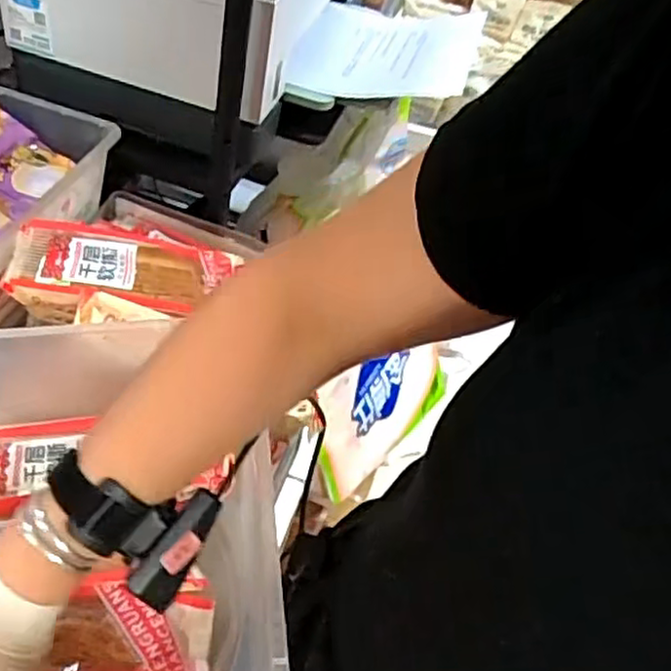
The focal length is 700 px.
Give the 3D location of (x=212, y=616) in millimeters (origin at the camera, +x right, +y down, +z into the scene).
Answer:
(-88, 196, 477)

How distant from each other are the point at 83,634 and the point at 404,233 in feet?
1.103

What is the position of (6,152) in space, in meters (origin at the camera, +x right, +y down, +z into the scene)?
(-0.341, -0.189, 0.680)

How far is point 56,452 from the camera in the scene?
0.501m

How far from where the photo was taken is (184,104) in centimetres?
72.3

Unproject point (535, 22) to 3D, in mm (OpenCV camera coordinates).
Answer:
(332, -537, 1283)

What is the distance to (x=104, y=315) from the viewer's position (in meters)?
0.533

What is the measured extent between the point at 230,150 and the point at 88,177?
0.527ft

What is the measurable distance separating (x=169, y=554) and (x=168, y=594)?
0.85 inches

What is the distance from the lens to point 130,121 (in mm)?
757

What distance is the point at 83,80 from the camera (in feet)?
2.398

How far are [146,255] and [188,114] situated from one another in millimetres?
235

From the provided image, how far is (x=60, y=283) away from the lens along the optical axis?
21.71 inches

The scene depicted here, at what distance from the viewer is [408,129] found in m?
1.145

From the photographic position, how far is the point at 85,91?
741mm

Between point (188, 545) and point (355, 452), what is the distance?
76.7 centimetres

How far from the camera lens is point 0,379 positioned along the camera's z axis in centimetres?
49.0
